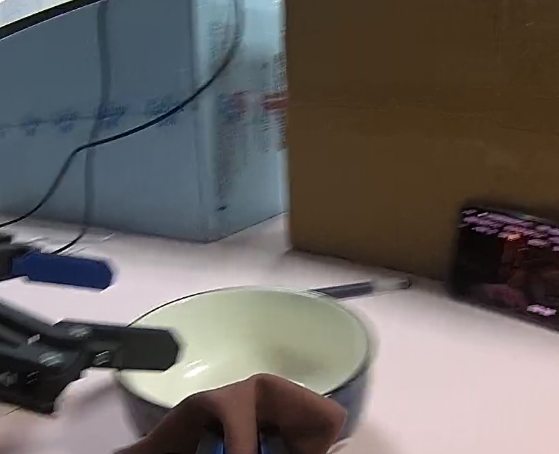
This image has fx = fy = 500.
Give me the depth of the brown rag near (x=274, y=405). Tell me briefly.
Depth: 12.4 centimetres.
What depth would a depth sensor at the camera report for pixel (x=133, y=211)? Tell me briefly.
I'd say 55.7 centimetres.
Is pixel (x=155, y=363) less than 30 centimetres away from where the picture was taken? Answer yes or no.
yes
the camera and pixel (x=369, y=230) less than 20 centimetres apart? Answer yes or no.
no
Order pixel (x=197, y=121) and pixel (x=45, y=100) by distance to the camera: which is closest? Tell me briefly.
That would be pixel (x=197, y=121).
What's the depth of pixel (x=259, y=418) in this frame? Tell me briefly.
12.1 centimetres from the camera.
